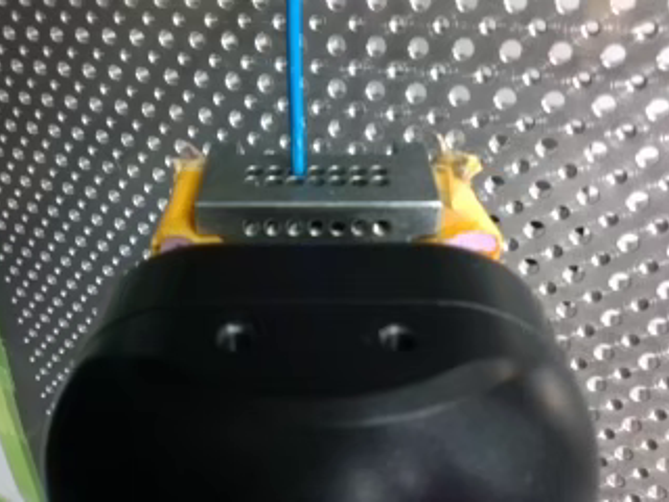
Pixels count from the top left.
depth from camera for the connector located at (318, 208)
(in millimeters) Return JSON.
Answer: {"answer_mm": 119}
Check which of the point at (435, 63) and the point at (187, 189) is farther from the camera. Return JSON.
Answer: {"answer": "point at (435, 63)"}
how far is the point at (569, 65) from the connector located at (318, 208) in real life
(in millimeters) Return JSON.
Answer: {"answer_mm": 193}
